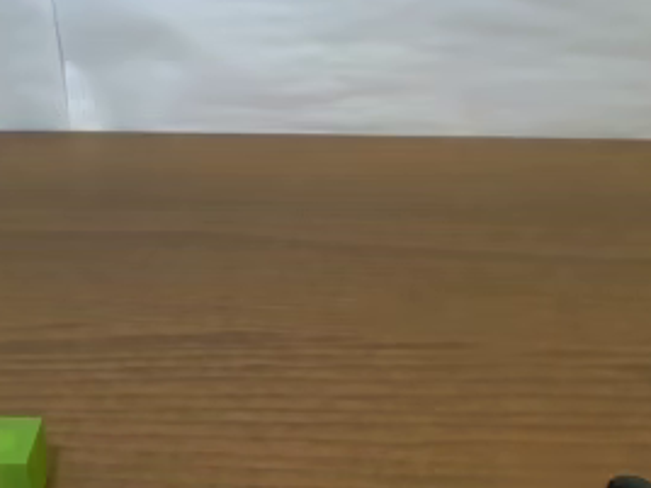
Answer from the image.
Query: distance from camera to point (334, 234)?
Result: 517 millimetres from the camera.
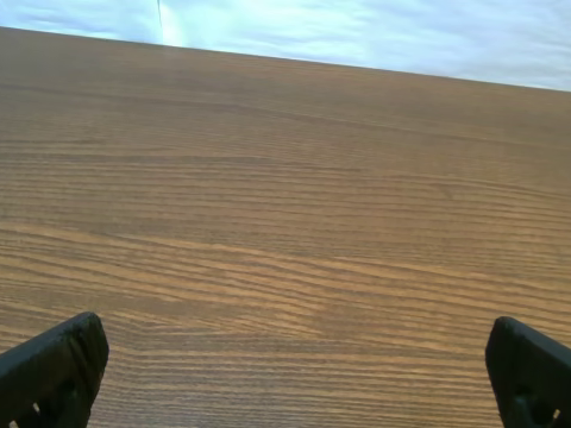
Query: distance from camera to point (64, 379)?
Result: 83 millimetres from the camera.
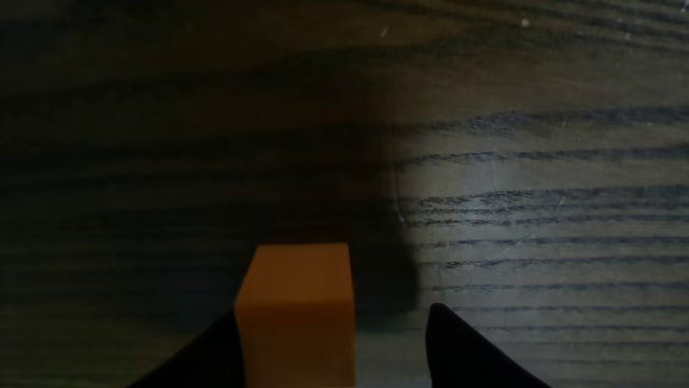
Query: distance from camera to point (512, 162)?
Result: 92 millimetres from the camera.
